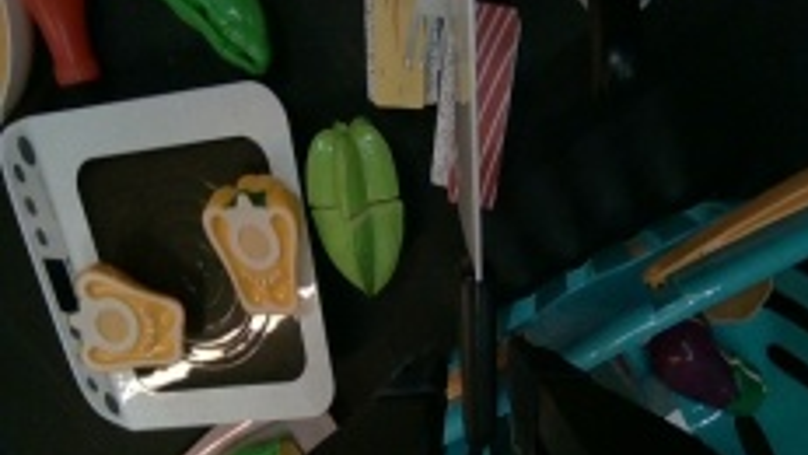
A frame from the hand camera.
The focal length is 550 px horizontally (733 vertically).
| estimated width of the green pepper at <351, 180> | 4.8 cm |
